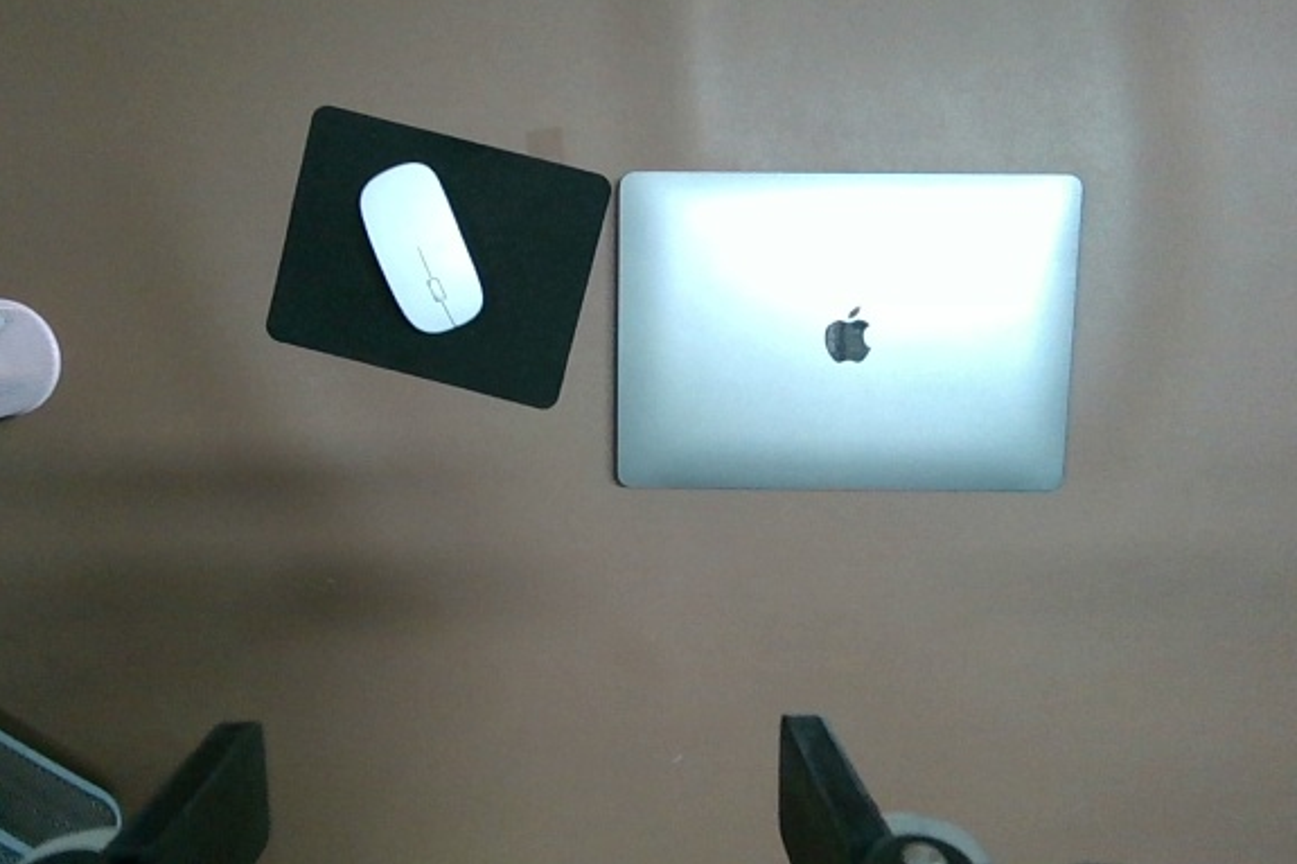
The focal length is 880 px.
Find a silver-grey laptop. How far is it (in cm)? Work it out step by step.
Position in the image: (828, 330)
Opposite edges: (619, 329), (1072, 332)
Size in the image = sqrt((1072 - 619)^2 + (332 - 329)^2) = 453 px
Physical size ≈ 30.1 cm
Depth = focal length * physical size / size in the image = 880 * 30.1 / 453 = 58.5 cm
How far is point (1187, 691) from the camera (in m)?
0.609
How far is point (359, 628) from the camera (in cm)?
62.5
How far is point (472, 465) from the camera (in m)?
0.609
